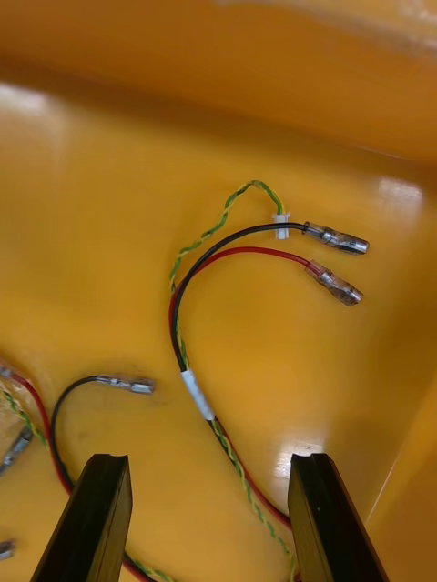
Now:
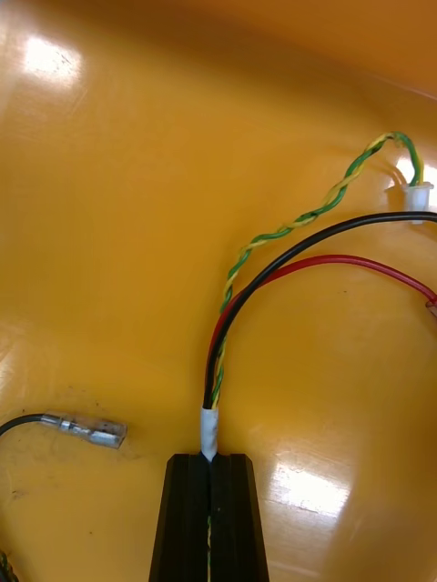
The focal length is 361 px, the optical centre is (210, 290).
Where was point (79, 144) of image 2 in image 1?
[111, 190]
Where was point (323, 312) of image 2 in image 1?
[285, 289]
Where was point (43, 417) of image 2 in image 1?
[97, 378]
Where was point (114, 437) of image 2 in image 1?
[148, 387]
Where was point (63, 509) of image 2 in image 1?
[114, 445]
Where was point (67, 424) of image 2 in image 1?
[115, 380]
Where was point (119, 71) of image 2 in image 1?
[134, 141]
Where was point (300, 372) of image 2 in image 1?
[274, 333]
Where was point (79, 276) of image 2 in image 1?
[116, 278]
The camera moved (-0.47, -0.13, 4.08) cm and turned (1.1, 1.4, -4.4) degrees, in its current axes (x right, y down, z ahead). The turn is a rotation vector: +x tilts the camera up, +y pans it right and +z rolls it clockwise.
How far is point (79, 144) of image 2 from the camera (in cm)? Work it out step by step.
Same point in image 1: (111, 190)
Lens distortion: small
Without the rotation = (111, 190) rotated by (-1.1, -1.4, 4.4) degrees = (110, 189)
Shift in y = 189 - 144 = 45 px
Pixels from centre = 189 - 290 = -101 px
Depth = (focal length × move down - pixels from centre × move ahead) / shift = (361 × (-0.13) - (-101) × 4.08) / 45 = (-46.93 - (-412.08)) / 45 = 365.15 / 45 = 8.1 cm
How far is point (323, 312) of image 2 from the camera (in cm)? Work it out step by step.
Same point in image 1: (285, 289)
Lens distortion: small
Without the rotation = (285, 289) rotated by (-1.1, -1.4, 4.4) degrees = (275, 301)
Shift in x = 275 - 323 = -48 px
Pixels from centre = 275 - 210 = 65 px
Depth = (focal length × move right - pixels from centre × move ahead) / shift = (361 × (-0.47) - 65 × 4.08) / (-48) = (-169.67 - 265.2) / (-48) = -434.87 / (-48) = 9.1 cm
